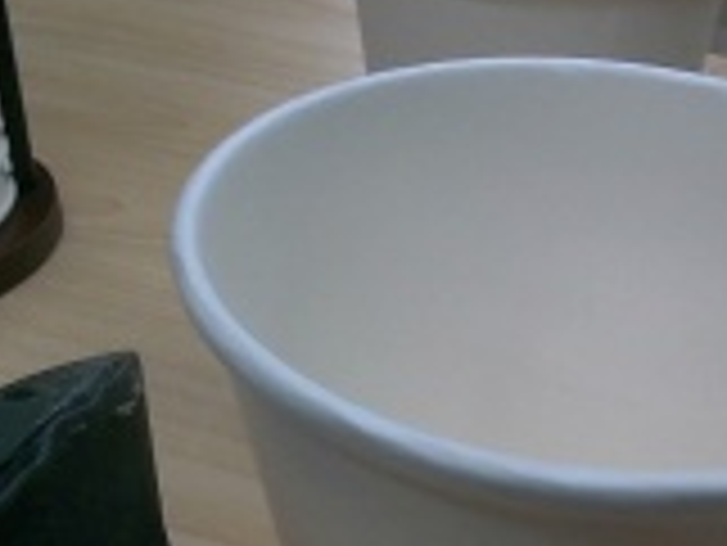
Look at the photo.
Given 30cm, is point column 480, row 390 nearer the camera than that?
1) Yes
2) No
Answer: 1
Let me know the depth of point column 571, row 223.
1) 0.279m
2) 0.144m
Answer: 2
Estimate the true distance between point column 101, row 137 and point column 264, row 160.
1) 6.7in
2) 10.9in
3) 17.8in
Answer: 2
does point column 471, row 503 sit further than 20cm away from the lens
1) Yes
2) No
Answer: 2
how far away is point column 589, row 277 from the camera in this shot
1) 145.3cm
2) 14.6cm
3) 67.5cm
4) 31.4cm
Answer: 2
